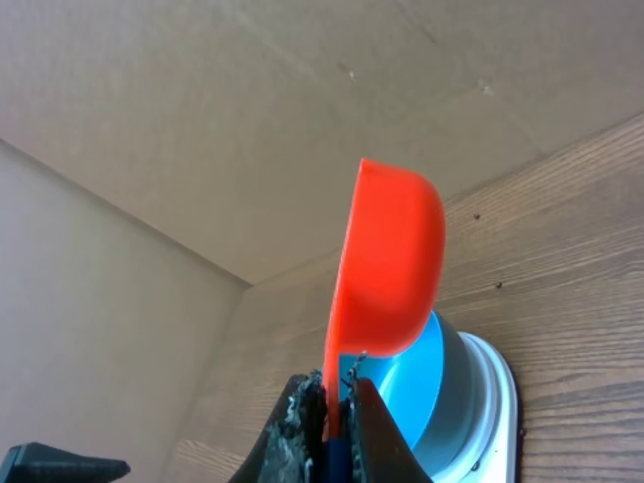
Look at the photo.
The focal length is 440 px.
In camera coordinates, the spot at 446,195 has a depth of 23.0 inches.
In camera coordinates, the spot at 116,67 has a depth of 23.0 inches.
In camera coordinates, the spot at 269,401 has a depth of 28.0 inches.
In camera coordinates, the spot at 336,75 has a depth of 18.9 inches.
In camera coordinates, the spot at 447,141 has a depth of 20.0 inches.
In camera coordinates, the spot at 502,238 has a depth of 18.3 inches.
